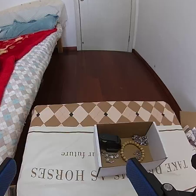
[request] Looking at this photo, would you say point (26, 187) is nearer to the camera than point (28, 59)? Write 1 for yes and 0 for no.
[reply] 1
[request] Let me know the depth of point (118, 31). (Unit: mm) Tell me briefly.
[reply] It's 2018 mm away.
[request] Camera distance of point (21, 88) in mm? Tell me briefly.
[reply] Maybe 551 mm.
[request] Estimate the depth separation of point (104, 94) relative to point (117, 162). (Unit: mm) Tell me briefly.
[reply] 955 mm more distance.
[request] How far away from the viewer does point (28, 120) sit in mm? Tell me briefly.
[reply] I'd estimate 524 mm.
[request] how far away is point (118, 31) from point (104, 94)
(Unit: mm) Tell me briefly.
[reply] Looks like 1332 mm.
